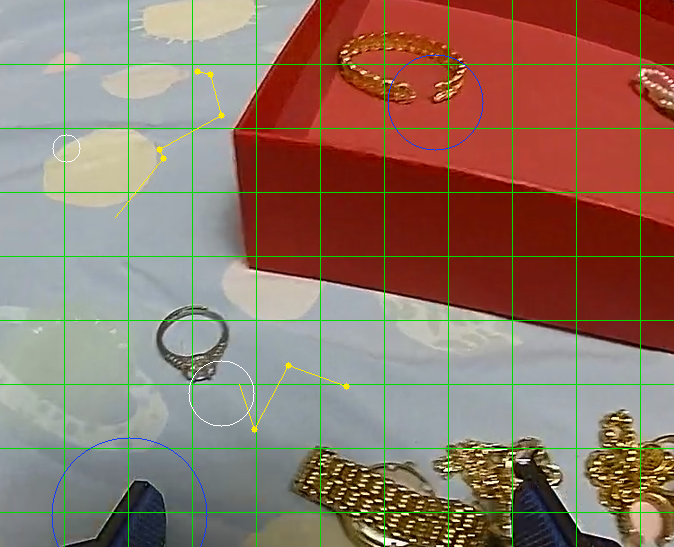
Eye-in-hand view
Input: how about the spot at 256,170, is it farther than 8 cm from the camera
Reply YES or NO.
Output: YES
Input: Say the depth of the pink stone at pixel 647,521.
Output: 11.9 cm
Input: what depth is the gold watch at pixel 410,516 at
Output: 11.7 cm
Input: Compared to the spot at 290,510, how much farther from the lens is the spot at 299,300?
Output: 4.0 cm
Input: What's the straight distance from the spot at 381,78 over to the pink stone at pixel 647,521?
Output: 19.2 cm
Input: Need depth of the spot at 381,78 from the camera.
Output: 22.7 cm
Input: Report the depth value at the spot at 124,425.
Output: 12.9 cm
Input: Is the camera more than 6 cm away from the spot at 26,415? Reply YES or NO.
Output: YES
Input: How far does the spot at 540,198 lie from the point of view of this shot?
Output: 12.5 cm
